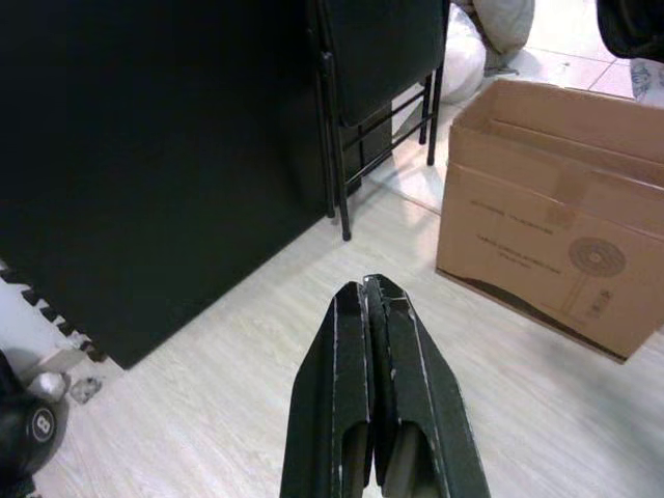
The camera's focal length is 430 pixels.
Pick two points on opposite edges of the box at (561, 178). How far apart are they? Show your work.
Actual size ~ 46.0 cm
Endpoints: (546, 324), (571, 91)
Apparent size = sqrt((571 - 546)**2 + (324 - 91)**2) = 234 px
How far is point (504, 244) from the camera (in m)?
0.816
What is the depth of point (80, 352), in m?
0.974
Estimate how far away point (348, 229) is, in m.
1.109
